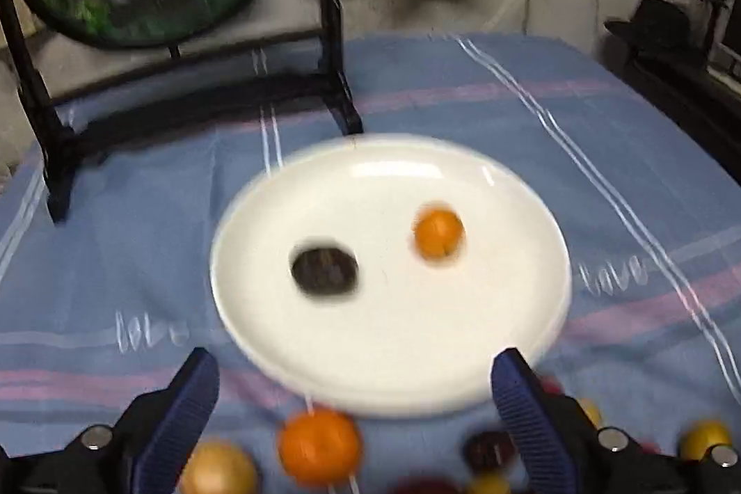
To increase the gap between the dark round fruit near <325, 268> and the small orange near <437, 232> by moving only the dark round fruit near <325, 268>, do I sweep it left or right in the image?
left
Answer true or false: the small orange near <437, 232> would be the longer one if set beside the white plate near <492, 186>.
false
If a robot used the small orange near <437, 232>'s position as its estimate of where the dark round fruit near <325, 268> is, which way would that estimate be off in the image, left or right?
right
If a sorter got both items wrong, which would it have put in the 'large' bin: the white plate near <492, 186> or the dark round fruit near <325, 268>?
the dark round fruit
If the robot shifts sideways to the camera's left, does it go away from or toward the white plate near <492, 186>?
away from
